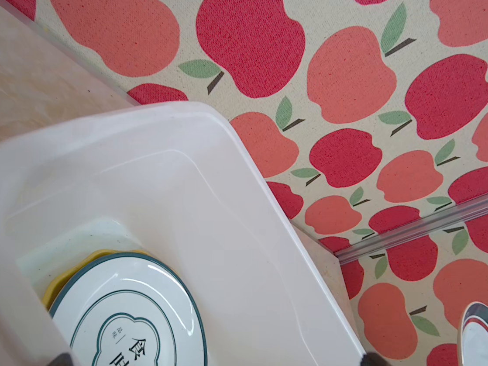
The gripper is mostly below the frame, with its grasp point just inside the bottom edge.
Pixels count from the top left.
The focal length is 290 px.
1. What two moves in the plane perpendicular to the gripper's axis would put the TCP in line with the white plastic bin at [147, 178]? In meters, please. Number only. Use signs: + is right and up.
[-0.070, -0.025]
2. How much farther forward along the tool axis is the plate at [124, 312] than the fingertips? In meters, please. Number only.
0.143
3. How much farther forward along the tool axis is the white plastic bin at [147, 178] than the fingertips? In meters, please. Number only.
0.205
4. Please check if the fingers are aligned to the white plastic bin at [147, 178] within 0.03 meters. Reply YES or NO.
NO.
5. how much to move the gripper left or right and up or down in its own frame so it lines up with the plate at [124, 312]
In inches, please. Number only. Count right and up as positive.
[-3.6, -5.1]
